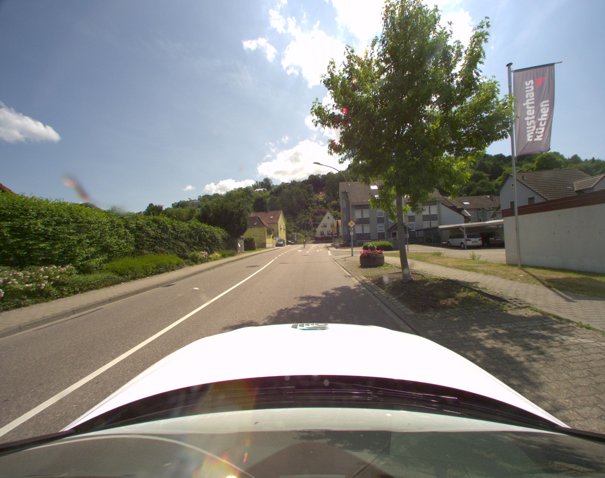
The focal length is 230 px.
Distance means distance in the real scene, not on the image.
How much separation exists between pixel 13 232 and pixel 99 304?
3.29 metres

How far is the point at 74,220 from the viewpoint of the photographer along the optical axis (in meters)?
8.03

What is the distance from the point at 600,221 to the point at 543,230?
1588mm

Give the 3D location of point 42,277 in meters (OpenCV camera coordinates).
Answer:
(-7.54, 1.12, 6.45)

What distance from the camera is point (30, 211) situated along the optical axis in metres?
6.84

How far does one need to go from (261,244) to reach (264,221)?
6.32 m

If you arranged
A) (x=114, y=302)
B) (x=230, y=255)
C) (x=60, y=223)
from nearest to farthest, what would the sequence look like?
1. (x=114, y=302)
2. (x=60, y=223)
3. (x=230, y=255)

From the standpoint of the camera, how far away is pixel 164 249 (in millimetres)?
13935

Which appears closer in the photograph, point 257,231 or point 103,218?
point 103,218

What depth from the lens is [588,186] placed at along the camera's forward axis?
24.2 meters

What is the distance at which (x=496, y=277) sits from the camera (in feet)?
21.5

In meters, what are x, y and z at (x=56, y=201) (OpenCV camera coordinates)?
(-9.25, -1.32, 8.37)

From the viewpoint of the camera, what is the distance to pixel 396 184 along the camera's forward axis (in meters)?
6.44

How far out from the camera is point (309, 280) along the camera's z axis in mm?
8298

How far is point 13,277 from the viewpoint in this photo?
591cm

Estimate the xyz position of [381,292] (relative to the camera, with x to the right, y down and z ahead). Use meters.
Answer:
(2.03, 1.46, 6.15)

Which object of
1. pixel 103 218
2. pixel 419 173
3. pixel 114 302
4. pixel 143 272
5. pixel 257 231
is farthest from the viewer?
pixel 257 231

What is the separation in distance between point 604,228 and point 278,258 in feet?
58.3

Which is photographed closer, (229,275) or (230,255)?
(229,275)

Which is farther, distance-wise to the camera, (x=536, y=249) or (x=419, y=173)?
(x=536, y=249)

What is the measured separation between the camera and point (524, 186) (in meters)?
28.0

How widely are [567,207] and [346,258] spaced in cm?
1109

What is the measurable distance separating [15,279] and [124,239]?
4962 mm
